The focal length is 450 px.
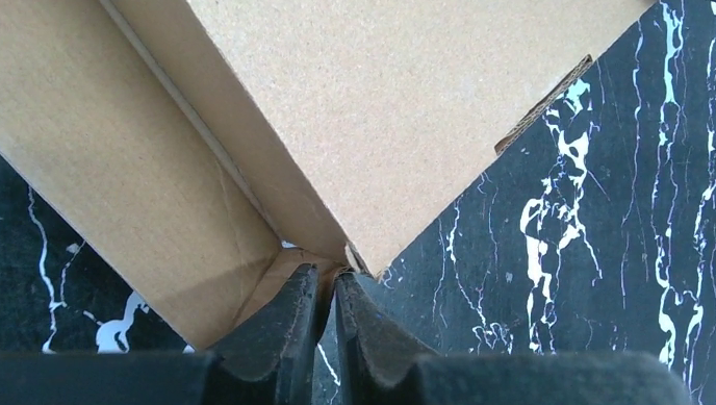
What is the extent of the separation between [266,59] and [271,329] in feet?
0.211

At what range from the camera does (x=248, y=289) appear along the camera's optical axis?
0.506ft

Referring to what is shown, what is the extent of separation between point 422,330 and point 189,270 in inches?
5.00

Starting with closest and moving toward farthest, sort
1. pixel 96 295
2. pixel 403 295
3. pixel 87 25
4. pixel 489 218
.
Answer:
pixel 87 25
pixel 96 295
pixel 403 295
pixel 489 218

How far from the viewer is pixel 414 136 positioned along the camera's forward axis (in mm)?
134

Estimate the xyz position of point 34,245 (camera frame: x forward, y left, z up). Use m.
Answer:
(0.139, 0.105, -0.014)

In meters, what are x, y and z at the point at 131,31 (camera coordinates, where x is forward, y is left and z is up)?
(0.127, 0.065, 0.049)

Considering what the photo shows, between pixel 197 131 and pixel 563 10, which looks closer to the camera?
pixel 197 131

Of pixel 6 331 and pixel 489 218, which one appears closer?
pixel 6 331

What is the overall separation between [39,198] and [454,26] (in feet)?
0.464

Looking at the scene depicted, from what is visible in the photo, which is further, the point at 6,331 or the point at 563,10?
the point at 563,10

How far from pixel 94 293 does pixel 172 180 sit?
0.052m

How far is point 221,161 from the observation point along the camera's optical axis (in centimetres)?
14.5

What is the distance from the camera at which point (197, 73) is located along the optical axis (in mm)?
119

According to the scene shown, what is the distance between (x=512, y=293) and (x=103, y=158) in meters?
0.216

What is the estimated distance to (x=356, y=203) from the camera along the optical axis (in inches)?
4.94

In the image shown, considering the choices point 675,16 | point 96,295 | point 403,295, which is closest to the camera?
point 96,295

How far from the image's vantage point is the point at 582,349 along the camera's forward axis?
0.296 metres

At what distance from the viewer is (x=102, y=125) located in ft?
0.416

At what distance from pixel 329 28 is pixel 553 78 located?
0.291 ft

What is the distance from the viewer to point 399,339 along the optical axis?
8.6 centimetres

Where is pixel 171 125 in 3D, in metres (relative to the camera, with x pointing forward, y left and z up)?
(0.136, 0.058, 0.024)

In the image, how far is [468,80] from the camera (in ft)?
0.471
